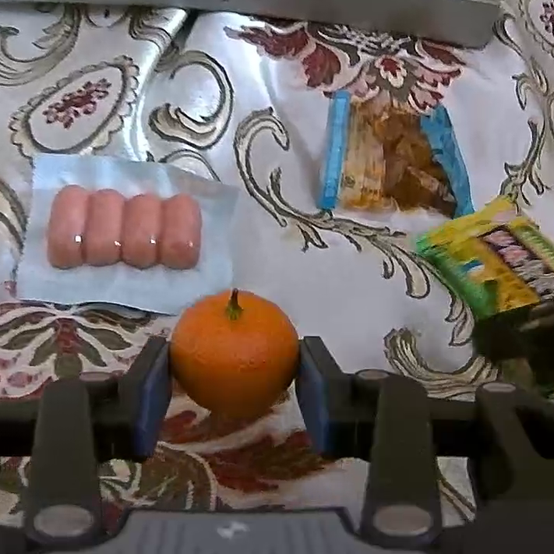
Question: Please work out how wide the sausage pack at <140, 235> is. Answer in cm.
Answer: Roughly 6.3 centimetres.

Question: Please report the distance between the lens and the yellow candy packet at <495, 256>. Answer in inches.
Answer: I'd say 9.5 inches.

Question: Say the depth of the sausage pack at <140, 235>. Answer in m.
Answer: Around 0.235 metres.

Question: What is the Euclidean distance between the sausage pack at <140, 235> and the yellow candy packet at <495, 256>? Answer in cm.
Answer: About 15.6 centimetres.

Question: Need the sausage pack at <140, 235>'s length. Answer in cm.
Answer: I'd guess 8.9 centimetres.

